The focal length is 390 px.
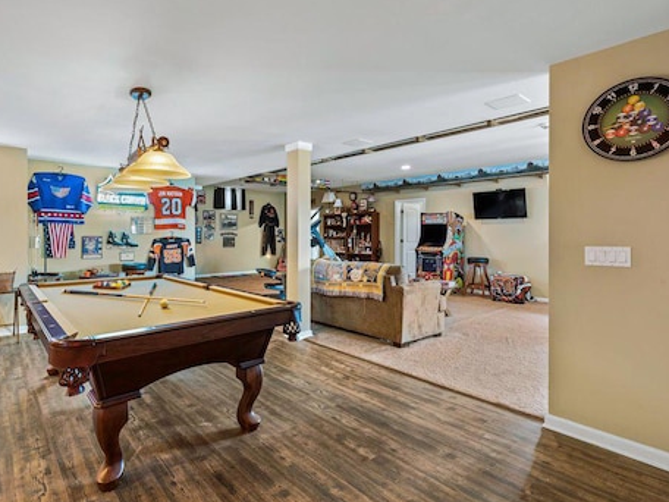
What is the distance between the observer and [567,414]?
111 inches

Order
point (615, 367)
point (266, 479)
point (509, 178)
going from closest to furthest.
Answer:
point (266, 479), point (615, 367), point (509, 178)

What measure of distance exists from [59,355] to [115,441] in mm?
696

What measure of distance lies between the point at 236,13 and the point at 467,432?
2983mm

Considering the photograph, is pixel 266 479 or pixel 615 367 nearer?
pixel 266 479

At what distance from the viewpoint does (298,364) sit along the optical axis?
3.96m

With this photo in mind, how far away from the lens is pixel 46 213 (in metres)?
5.22

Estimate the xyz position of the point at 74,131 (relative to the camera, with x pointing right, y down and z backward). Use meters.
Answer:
(-2.99, -1.37, -4.07)

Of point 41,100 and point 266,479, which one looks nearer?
point 266,479

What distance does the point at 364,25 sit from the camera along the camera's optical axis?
2165mm

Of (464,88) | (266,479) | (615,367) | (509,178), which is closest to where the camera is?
(266,479)

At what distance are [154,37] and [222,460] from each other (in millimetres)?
2568

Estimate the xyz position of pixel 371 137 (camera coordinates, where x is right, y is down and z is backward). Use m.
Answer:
(0.44, -1.43, -4.82)

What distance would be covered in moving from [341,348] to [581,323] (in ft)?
8.13

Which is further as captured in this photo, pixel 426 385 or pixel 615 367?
pixel 426 385

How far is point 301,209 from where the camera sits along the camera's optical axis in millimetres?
4947

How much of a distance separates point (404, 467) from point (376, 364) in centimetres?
171

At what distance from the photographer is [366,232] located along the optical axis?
403 inches

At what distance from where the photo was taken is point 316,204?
10.9m

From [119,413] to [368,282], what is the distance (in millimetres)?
3328

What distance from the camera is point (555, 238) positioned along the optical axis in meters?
2.83

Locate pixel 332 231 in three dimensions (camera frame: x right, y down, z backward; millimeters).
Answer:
(-120, -578, -10851)

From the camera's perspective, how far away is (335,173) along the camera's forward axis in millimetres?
8150
